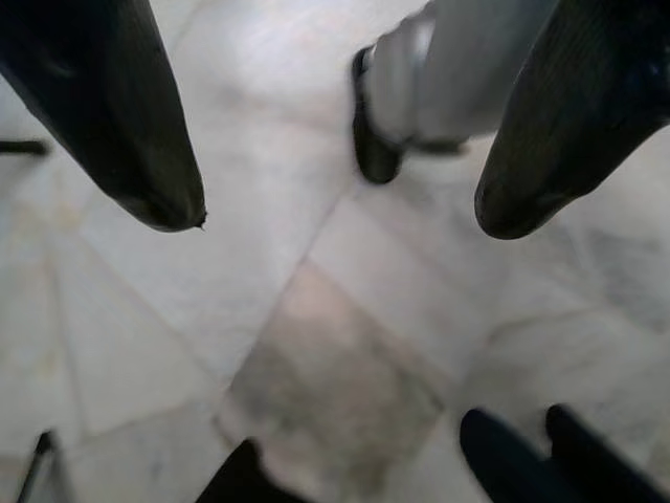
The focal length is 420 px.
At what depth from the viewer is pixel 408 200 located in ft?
2.044

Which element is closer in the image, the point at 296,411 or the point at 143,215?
the point at 143,215

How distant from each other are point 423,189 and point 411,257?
4.05 inches

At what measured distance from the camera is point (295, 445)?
64.4 cm

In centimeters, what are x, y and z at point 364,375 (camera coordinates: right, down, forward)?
(4.5, 18.4, 64.0)

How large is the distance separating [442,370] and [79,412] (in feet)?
1.863

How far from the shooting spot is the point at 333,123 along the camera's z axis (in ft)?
2.015

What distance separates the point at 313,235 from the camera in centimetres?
62.6

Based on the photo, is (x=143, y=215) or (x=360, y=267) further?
(x=360, y=267)

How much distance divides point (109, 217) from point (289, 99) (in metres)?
0.324

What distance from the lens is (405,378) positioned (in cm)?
64.2

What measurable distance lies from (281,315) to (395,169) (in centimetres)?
27.4

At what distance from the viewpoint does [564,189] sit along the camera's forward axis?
0.253ft

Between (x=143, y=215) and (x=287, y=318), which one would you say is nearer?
(x=143, y=215)

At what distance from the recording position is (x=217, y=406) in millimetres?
639

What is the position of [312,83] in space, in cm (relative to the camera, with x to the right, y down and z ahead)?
(-3.4, -25.2, 61.0)

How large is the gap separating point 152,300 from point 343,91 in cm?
42.4

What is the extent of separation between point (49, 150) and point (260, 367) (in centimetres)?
45.5

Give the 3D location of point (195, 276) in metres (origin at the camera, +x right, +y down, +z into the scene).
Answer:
(-0.212, 0.031, 0.630)

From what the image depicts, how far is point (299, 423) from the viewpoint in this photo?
0.642 meters

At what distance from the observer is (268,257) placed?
62.9 centimetres
